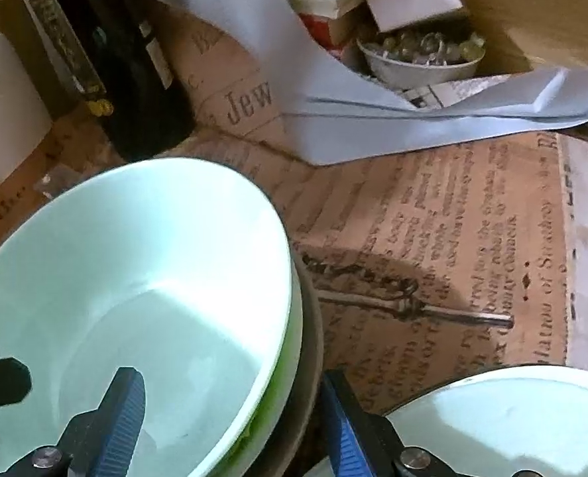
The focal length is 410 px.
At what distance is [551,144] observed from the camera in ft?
0.85

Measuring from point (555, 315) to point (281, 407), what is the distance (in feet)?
0.51

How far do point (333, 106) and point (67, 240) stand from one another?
212mm

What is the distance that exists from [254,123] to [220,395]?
0.19 m

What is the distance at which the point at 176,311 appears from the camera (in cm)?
16.7

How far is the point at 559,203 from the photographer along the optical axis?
223 mm

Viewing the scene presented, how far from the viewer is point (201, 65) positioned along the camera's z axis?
0.28m

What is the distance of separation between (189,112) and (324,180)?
13.4 centimetres

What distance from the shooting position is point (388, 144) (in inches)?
10.69

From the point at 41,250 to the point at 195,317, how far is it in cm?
7.7

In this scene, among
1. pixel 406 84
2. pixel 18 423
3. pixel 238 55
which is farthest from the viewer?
pixel 406 84

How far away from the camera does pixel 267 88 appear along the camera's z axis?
26.8 cm

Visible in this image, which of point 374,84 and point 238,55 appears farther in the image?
point 374,84

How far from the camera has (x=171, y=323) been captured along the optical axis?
0.538 ft

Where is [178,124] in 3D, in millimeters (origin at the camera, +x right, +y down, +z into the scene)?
(-89, -93, 311)

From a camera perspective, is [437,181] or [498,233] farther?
[437,181]

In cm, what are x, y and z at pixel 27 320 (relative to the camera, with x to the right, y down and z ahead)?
(-11.9, 3.5, 15.3)

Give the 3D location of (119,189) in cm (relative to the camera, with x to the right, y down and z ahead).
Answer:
(-7.4, -2.2, 16.3)

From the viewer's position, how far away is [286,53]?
0.28 meters

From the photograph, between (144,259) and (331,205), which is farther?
(331,205)

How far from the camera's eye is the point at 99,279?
0.17 meters

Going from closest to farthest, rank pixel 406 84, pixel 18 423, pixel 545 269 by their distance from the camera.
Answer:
1. pixel 18 423
2. pixel 545 269
3. pixel 406 84
